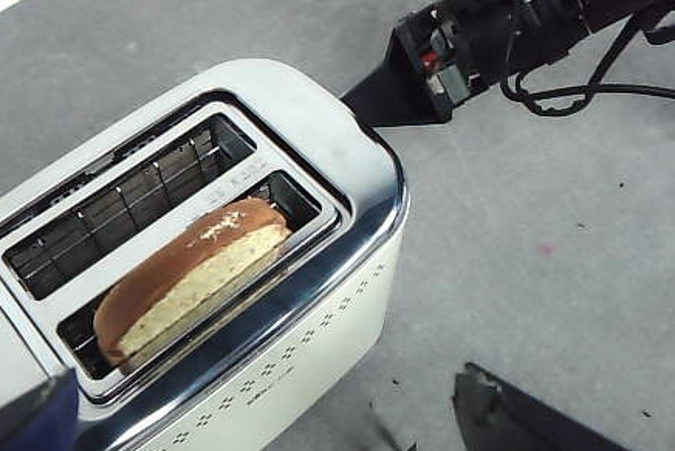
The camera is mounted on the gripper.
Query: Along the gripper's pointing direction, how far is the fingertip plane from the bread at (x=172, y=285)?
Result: roughly 156 millimetres
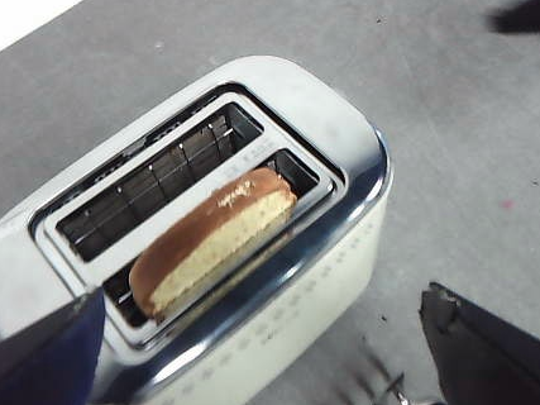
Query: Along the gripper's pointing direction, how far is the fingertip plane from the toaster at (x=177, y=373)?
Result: roughly 136 millimetres
